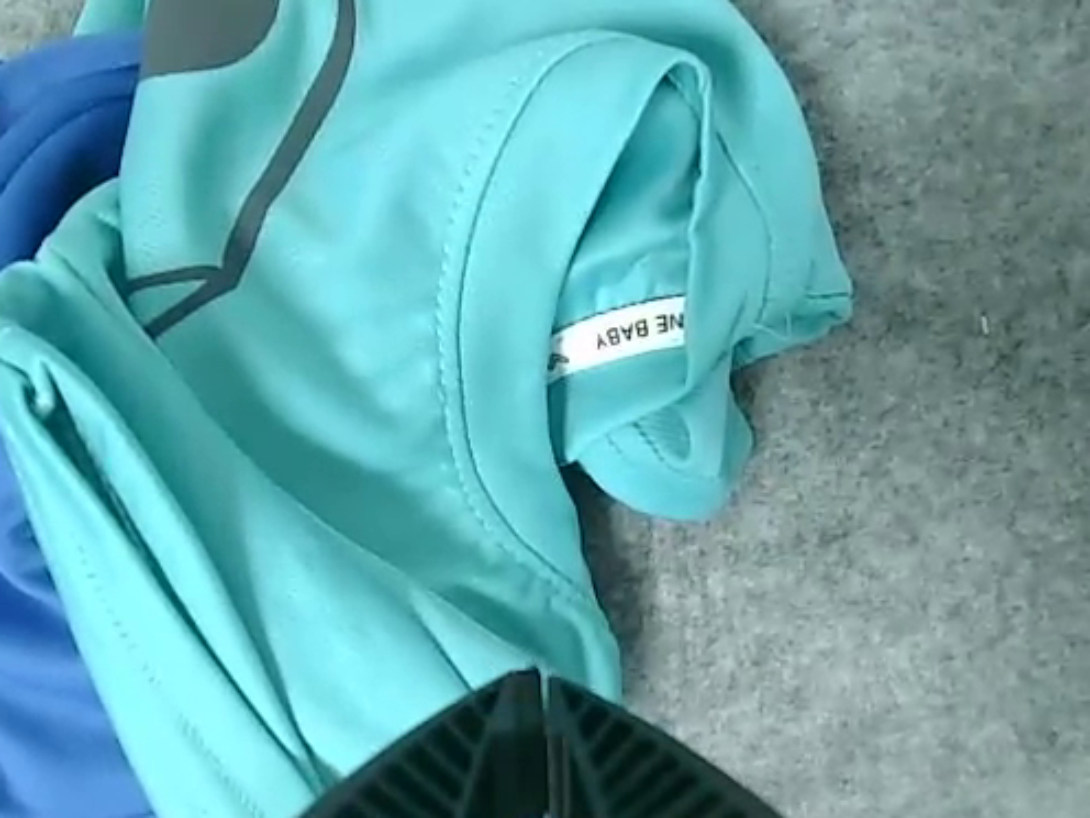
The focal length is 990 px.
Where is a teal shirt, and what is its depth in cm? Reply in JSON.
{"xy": [416, 258], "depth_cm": 18.3}
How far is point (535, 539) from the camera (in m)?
0.209
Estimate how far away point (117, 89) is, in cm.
18.1
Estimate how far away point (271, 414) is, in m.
0.177
